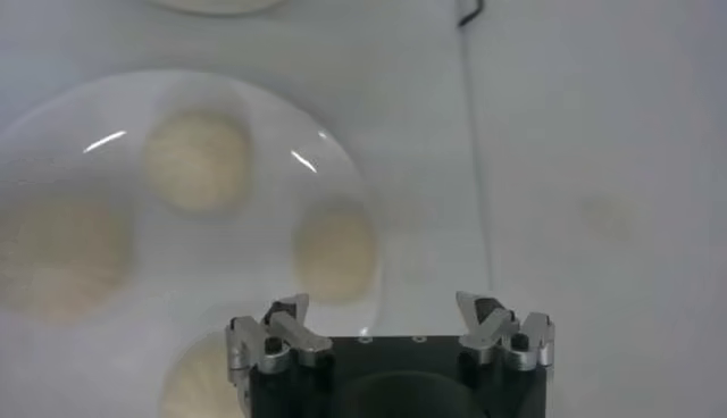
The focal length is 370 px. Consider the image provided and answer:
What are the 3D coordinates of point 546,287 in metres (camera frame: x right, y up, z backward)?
(0.229, -0.099, -0.473)

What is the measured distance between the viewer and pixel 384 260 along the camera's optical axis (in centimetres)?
36.7

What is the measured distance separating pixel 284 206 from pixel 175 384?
161mm

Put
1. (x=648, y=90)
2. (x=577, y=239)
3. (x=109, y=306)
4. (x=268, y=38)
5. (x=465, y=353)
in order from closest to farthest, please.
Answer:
(x=465, y=353) < (x=109, y=306) < (x=268, y=38) < (x=577, y=239) < (x=648, y=90)

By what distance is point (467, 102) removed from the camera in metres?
0.441

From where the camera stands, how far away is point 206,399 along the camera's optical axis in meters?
0.286

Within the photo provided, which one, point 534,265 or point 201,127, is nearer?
point 201,127

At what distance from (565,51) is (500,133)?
0.199 meters

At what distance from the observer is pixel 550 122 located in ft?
1.671

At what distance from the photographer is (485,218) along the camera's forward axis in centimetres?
43.6

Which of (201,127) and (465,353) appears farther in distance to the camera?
(201,127)

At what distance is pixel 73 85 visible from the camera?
0.270 meters

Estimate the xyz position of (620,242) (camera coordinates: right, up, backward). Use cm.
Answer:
(38.1, -4.8, -55.5)

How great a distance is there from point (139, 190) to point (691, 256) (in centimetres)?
80.3

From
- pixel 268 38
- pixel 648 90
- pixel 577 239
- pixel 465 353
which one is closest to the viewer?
pixel 465 353

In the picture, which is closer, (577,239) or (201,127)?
(201,127)

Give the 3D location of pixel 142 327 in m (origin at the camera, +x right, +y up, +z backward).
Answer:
(-0.166, -0.086, -0.272)

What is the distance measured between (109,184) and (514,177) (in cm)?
42.1

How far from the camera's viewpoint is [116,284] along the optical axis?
26.7 cm

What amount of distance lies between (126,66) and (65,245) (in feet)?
0.463

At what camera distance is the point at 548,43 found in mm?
522

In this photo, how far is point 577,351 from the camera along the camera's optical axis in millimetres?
481

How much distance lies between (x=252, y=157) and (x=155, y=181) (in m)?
0.077
